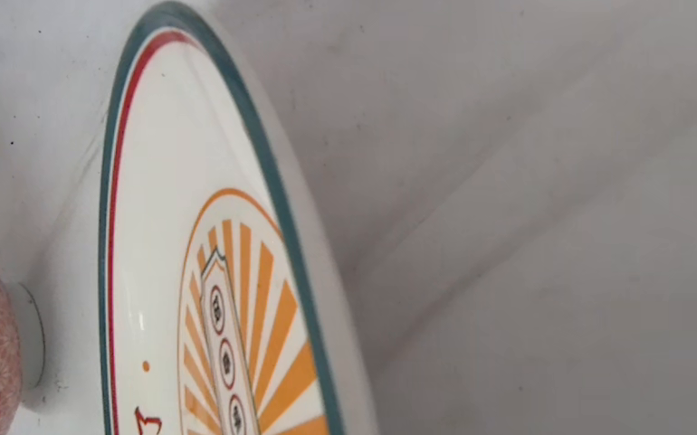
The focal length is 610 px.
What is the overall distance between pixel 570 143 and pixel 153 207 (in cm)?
13.5

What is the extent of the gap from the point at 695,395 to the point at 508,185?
0.163ft

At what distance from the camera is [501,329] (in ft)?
0.416

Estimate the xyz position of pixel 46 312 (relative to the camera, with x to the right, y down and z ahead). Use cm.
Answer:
(-13.5, 4.1, 28.4)

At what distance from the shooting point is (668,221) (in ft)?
0.337

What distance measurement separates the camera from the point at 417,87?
13.6 cm

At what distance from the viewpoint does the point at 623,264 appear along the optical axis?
10.9 cm

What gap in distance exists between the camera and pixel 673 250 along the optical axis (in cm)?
10.3

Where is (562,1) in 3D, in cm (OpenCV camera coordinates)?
(4.0, -3.8, 11.2)

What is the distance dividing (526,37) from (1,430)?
0.847ft

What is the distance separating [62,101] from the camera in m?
0.257

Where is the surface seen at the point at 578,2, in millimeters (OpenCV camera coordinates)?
(43, -37, 110)

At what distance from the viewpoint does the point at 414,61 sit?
13.5 cm

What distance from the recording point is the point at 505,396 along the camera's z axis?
127 mm

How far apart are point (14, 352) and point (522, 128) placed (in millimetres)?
235

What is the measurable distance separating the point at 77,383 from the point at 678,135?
0.255 m

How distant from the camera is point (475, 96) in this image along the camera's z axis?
12.6cm

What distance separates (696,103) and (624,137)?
13 millimetres
